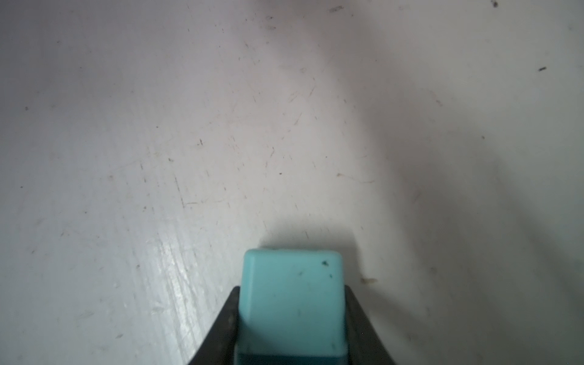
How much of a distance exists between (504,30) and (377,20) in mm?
84

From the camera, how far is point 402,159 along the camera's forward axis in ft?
0.38

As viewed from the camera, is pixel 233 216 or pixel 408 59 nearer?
pixel 233 216

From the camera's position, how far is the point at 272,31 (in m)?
0.13

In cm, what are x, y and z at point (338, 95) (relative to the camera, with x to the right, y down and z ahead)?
(2.9, -4.7, 12.4)

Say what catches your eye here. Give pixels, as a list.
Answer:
- teal plug [292,312]

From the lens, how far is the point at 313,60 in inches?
5.09

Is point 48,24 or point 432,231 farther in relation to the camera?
point 48,24

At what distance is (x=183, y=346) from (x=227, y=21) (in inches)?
6.90

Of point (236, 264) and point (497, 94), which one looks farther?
point (497, 94)

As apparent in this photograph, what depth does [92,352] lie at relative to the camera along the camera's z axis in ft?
0.31

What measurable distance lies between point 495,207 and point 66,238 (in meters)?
0.23

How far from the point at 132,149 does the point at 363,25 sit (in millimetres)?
160

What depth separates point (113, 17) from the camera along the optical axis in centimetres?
13.5

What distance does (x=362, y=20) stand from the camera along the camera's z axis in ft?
0.45

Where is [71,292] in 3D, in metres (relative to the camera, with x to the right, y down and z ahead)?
(-0.106, 0.051, 0.099)

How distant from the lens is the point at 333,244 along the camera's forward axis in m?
0.10

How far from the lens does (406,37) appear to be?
0.440ft
